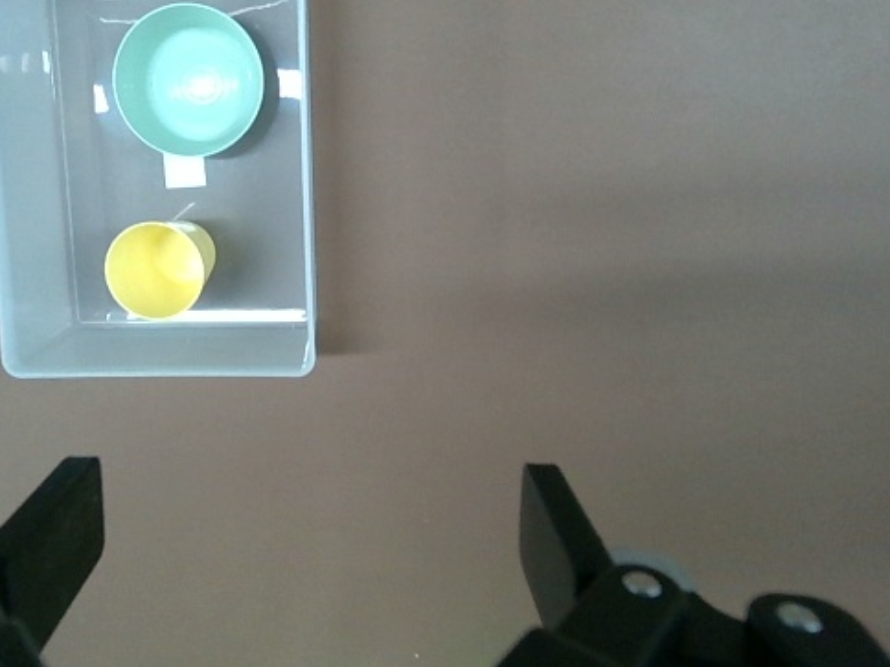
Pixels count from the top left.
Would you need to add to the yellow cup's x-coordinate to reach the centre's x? yes
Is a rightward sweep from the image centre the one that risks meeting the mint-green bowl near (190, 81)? no
